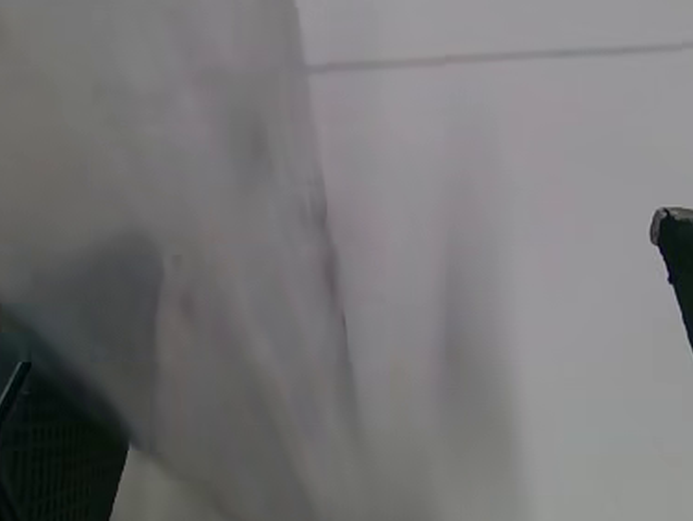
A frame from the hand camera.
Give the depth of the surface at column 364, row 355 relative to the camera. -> approximately 20.1 cm
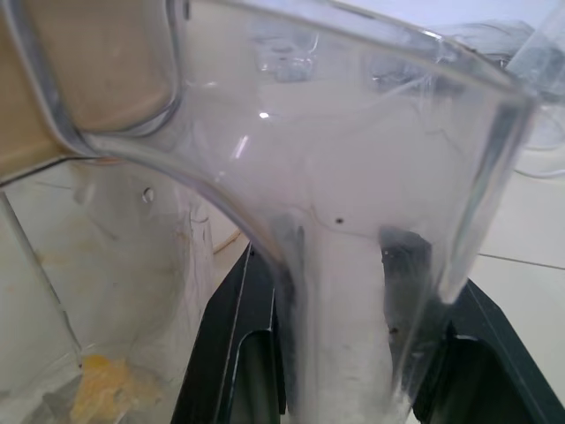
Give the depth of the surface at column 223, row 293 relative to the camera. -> approximately 6.9 cm
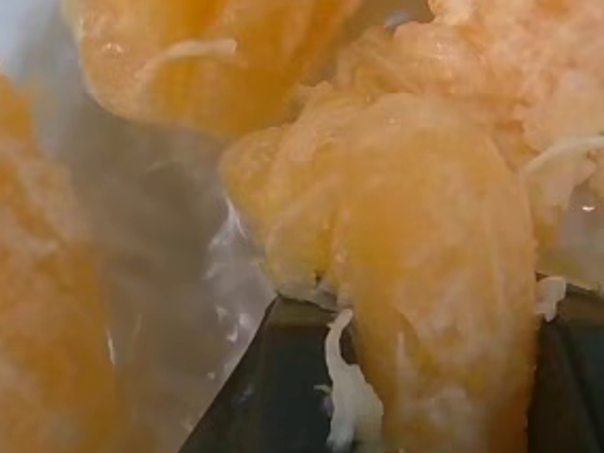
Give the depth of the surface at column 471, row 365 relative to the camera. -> approximately 7.4 cm
